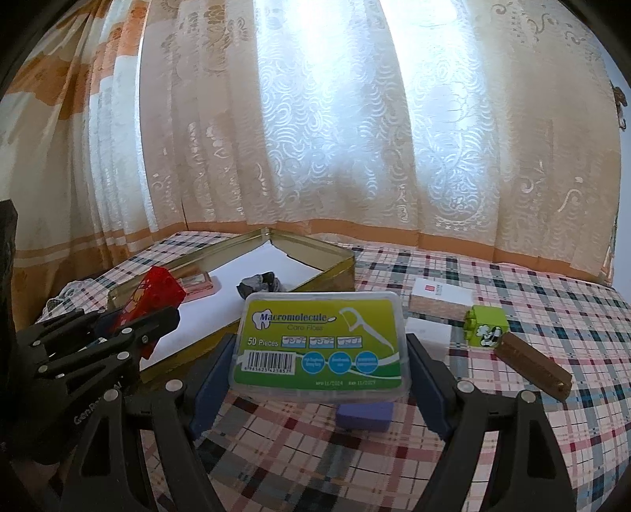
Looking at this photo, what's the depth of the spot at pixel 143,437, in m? about 0.122m
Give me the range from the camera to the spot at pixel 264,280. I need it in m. about 0.273m
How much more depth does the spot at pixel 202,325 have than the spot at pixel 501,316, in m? about 0.055m
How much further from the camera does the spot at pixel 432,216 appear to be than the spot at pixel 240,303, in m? about 0.093m
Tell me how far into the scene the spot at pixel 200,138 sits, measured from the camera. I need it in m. about 0.459m
